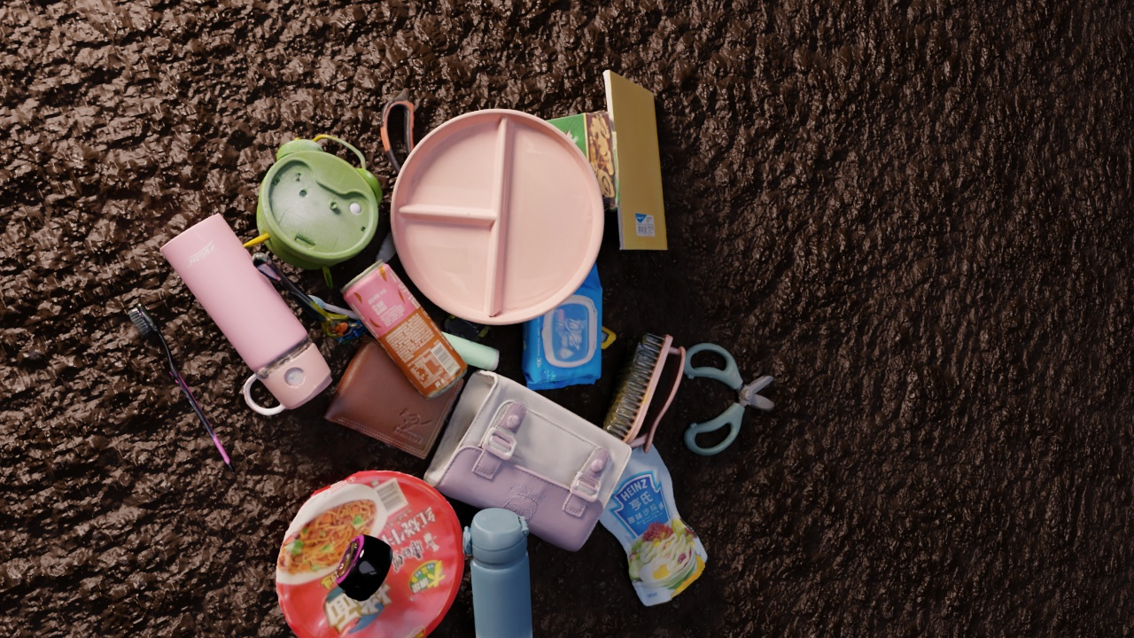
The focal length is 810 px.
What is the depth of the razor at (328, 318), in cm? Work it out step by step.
Edges: (253, 257), (366, 333)
Actual size parallel to the image plane ≈ 13.7 cm
Size in pixels = sqrt((366 - 253)^2 + (333 - 257)^2) = 136 px
Distance = focal length * actual size / size in pixels = 810 * 13.7 / 136 = 81.6 cm
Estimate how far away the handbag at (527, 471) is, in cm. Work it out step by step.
Edges: (448, 423), (607, 502)
Actual size parallel to the image plane ≈ 20.1 cm
Size in pixels = sqrt((607 - 448)^2 + (502 - 423)^2) = 178 px
Distance = focal length * actual size / size in pixels = 810 * 20.1 / 178 = 91.5 cm
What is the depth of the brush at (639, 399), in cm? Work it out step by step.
Edges: (671, 336), (622, 442)
Actual size parallel to the image plane ≈ 14.4 cm
Size in pixels = sqrt((671 - 622)^2 + (442 - 336)^2) = 117 px
Distance = focal length * actual size / size in pixels = 810 * 14.4 / 117 = 99.7 cm
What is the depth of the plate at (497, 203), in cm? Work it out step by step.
Edges: (497, 108), (497, 325)
Actual size parallel to the image plane ≈ 23.5 cm
Size in pixels = 325 - 108 = 217 px
Distance = focal length * actual size / size in pixels = 810 * 23.5 / 217 = 87.7 cm
